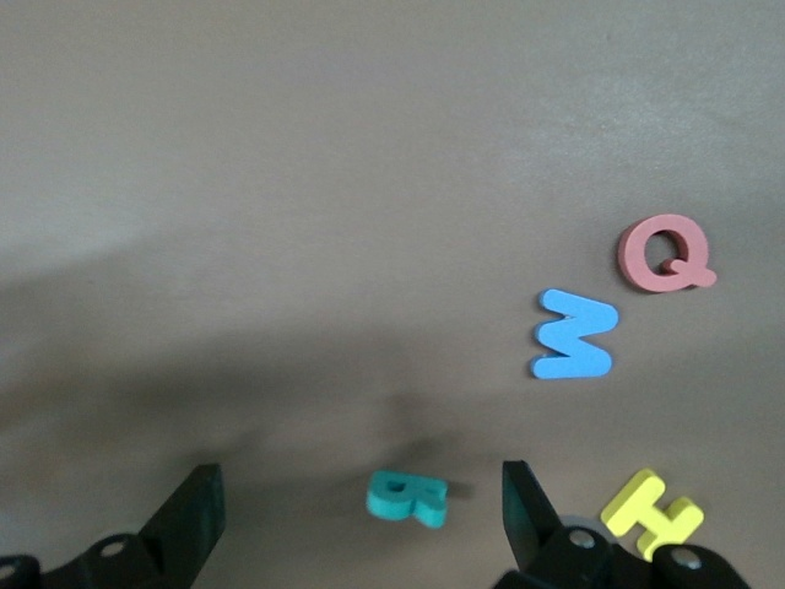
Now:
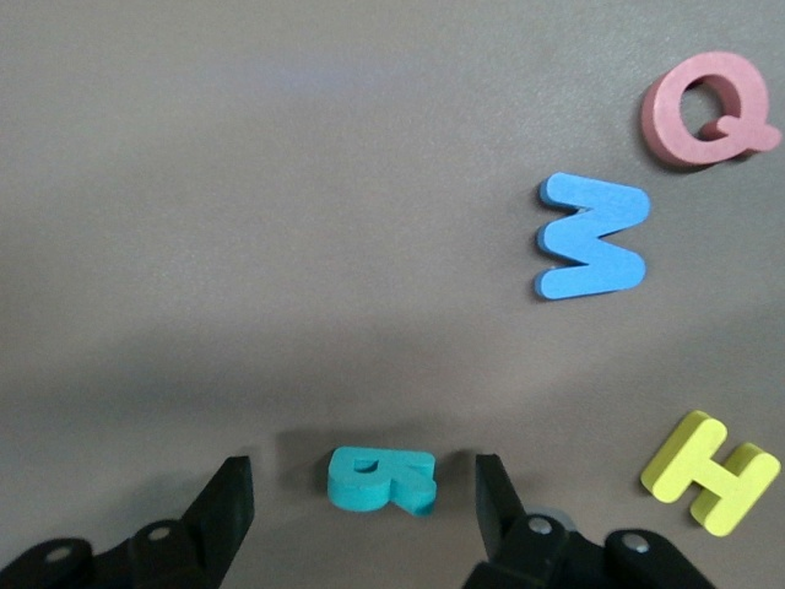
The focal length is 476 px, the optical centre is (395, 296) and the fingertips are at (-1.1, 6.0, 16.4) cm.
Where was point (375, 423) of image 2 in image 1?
[405, 455]
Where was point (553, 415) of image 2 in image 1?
[537, 462]
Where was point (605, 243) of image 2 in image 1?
[583, 342]
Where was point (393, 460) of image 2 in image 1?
[416, 484]
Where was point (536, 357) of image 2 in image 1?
[527, 418]
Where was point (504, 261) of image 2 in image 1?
[509, 346]
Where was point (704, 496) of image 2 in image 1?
[647, 533]
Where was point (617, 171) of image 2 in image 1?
[596, 290]
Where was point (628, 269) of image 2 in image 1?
[599, 362]
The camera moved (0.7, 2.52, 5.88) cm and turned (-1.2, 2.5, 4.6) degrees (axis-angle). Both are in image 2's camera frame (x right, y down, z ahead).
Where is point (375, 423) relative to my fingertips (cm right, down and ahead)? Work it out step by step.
Match in image 1: (405, 455)
Lens distortion: small
Corrected for the turn = (405, 455) rotated by (1.2, -2.5, -4.6) degrees = (396, 443)
Parallax in x = 396 − 375 = 21 px
Pixels from centre = 396 − 395 = 1 px
Depth = (focal length × move right − pixels from centre × move ahead) ÷ parallax = (476 × 0.7 − 1 × 5.88) ÷ 21 = (333.2 − 5.88) ÷ 21 = 327.32 ÷ 21 = 15.6 cm
Right of the camera = (x − centre x) × depth ÷ focal length = (375 − 395) × 15.6 ÷ 476 = -0.7 cm
Down from the camera = (y − centre y) × depth ÷ focal length = (423 − 296) × 15.6 ÷ 476 = 4.2 cm
From the fingertips = (right, down, depth) − fingertips = (-0.7, 4.2, 15.6) − (-1.1, 6.0, 16.4) = (0.4, -1.8, -0.8) cm
Between the fingers? no
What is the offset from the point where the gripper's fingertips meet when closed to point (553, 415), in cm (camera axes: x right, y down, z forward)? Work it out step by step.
Match in image 1: (537, 462)
Lens distortion: small
Corrected for the turn = (537, 462) rotated by (1.2, -2.5, -4.6) degrees = (526, 438)
Parallax in x = 526 − 553 = -27 px
Pixels from centre = 526 − 395 = 131 px
Depth = (focal length × move right − pixels from centre × move ahead) ÷ parallax = (476 × 0.7 − 131 × 5.88) ÷ (-27) = (333.2 − 770.28) ÷ (-27) = -437.08 ÷ (-27) = 16.2 cm
Right of the camera = (x − centre x) × depth ÷ focal length = (553 − 395) × 16.2 ÷ 476 = 5.4 cm
Down from the camera = (y − centre y) × depth ÷ focal length = (415 − 296) × 16.2 ÷ 476 = 4.0 cm
From the fingertips = (right, down, depth) − fingertips = (5.4, 4.0, 16.2) − (-1.1, 6.0, 16.4) = (6.5, -2.0, -0.2) cm
Between the fingers? no
